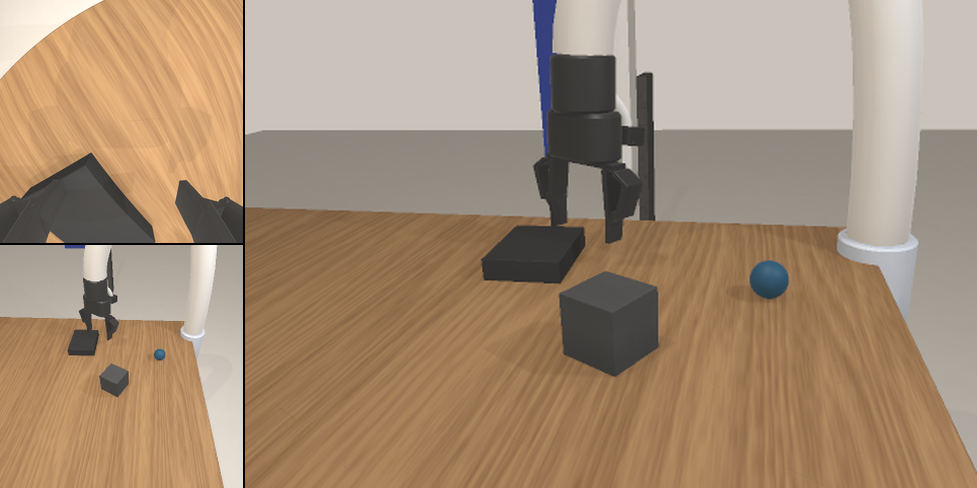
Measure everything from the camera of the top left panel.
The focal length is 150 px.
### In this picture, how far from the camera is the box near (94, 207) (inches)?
Roughly 4.5 in from the viewpoint.

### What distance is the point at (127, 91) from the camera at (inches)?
4.9 in from the camera.

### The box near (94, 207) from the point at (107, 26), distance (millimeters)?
Best guess: 156 mm.

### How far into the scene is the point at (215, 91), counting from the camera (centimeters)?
12.3 cm, roughly.

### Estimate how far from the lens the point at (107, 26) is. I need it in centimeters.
Its depth is about 11.3 cm.

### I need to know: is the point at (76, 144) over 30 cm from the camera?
Nope.

